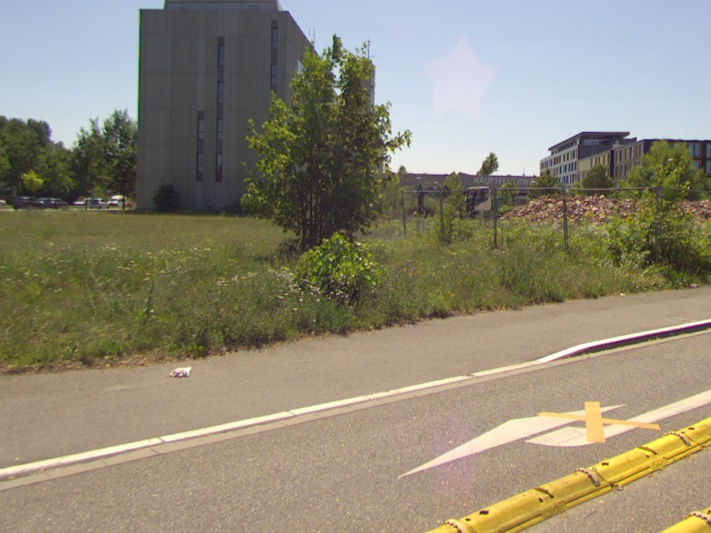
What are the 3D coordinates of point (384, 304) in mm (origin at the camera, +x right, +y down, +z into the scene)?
(388, 473, 9009)

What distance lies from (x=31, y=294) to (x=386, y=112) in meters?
9.78

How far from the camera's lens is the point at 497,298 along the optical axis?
10.2 meters

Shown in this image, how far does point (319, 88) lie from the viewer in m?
16.8

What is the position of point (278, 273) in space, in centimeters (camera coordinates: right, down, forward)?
(-97, 8, 882)

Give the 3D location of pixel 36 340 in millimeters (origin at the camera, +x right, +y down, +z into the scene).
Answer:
(-3056, 671, 6888)

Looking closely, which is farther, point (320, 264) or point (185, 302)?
point (320, 264)

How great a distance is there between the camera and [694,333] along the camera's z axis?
851 cm

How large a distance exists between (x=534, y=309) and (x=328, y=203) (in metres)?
7.57

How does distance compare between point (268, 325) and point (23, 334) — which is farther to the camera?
point (268, 325)

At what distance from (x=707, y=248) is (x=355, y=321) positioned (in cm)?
1050

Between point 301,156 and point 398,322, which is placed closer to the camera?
point 398,322

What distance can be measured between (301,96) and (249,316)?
416 inches

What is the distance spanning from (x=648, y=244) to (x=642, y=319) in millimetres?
5609

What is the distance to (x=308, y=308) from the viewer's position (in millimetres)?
8302

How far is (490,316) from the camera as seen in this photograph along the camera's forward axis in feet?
30.5

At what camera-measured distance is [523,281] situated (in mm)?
10842

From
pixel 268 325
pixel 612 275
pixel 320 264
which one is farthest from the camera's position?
pixel 612 275

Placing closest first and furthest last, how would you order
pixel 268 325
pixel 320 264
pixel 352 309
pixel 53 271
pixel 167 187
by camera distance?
pixel 268 325
pixel 352 309
pixel 320 264
pixel 53 271
pixel 167 187

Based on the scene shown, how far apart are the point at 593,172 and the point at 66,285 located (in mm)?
74138

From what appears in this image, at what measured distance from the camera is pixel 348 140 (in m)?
16.7

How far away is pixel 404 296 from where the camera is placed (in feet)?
29.6

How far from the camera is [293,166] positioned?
55.4ft
